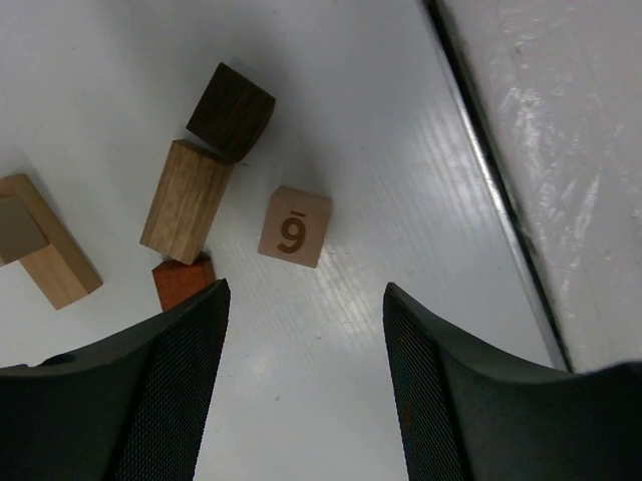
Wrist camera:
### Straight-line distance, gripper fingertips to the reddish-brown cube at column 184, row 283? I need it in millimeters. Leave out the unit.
94

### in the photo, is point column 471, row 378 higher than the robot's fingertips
no

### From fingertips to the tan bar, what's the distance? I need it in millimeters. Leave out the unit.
89

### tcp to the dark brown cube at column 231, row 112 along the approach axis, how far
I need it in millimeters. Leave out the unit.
80

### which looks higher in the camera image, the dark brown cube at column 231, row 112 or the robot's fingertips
the dark brown cube at column 231, row 112

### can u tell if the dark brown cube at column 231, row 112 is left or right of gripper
left

